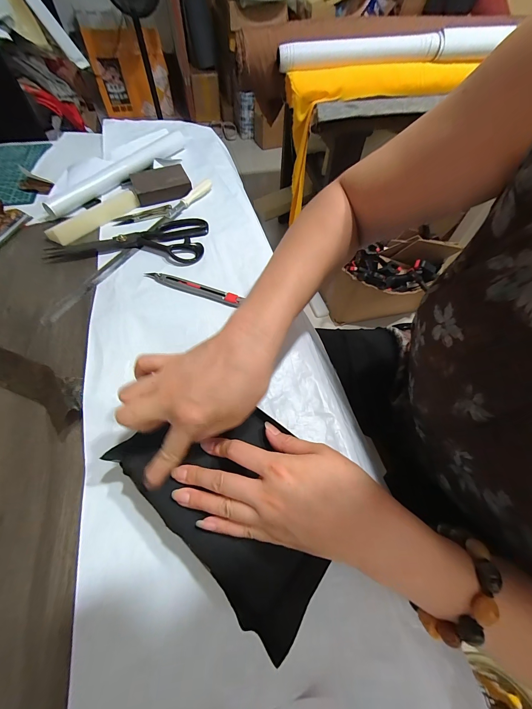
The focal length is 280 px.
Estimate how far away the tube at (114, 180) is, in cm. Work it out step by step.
Edge pixels: (47, 213), (183, 136)
True size across the line of sight ~ 29.8 cm
Apparent size = sqrt((183 - 47)**2 + (213 - 136)**2) = 156 px
Depth = focal length * true size / apparent size = 280 * 29.8 / 156 = 53.5 cm
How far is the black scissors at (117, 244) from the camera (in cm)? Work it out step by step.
Edge pixels: (46, 248), (207, 234)
True size across the line of sight ~ 25.9 cm
Apparent size = sqrt((207 - 46)**2 + (248 - 234)**2) = 162 px
Depth = focal length * true size / apparent size = 280 * 25.9 / 162 = 44.8 cm
